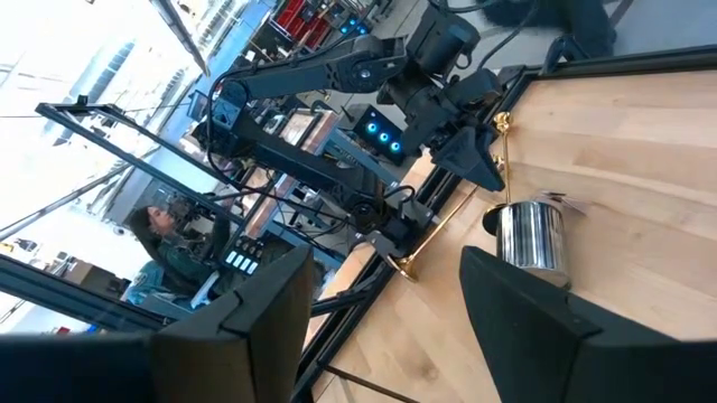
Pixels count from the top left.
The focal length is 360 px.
farther of the spot at pixel (80, 256) and the spot at pixel (380, 331):
The spot at pixel (80, 256).
the spot at pixel (617, 218) vs the spot at pixel (257, 25) nearer:
The spot at pixel (617, 218).
the spot at pixel (474, 38) distance from viewpoint:
0.4 m.
camera depth of the spot at pixel (20, 159):
3.8 m.
distance camera to the spot at pixel (171, 122):
4.4 m.
